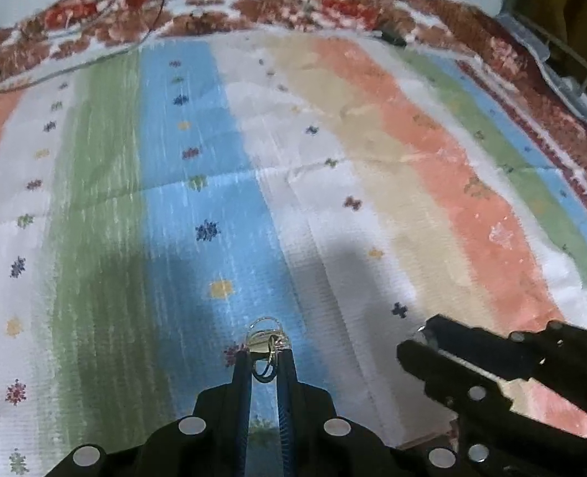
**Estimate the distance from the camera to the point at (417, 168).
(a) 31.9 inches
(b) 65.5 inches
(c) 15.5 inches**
c

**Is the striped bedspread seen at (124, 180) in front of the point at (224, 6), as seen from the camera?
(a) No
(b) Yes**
b

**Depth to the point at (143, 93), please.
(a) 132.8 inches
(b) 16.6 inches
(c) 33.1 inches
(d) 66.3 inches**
b

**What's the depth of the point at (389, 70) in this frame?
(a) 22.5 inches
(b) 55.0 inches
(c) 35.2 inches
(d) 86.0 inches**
a

